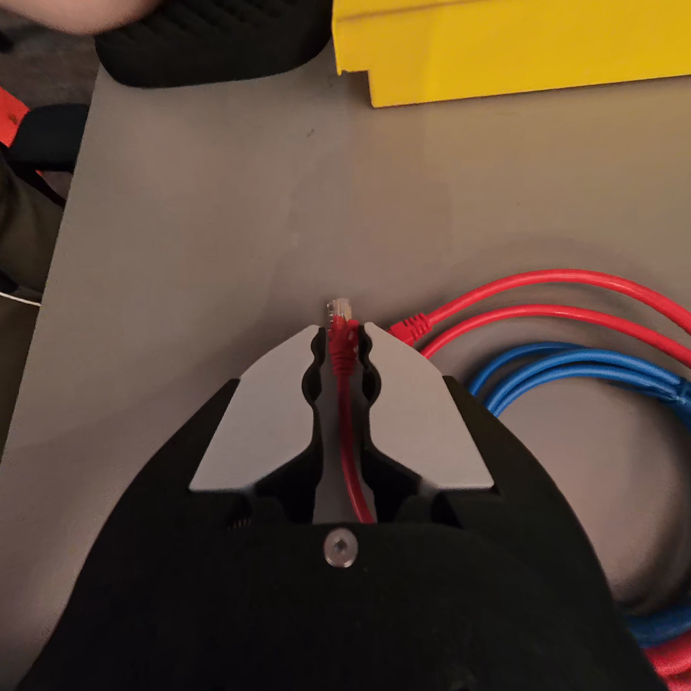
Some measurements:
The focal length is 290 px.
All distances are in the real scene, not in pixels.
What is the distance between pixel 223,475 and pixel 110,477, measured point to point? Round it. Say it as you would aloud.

Fourteen centimetres.

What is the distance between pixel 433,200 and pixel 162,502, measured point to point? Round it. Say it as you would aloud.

Nineteen centimetres.

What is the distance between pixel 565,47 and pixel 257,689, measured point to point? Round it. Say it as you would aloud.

Twenty-seven centimetres.

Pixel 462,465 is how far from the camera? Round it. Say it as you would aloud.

Seven centimetres.

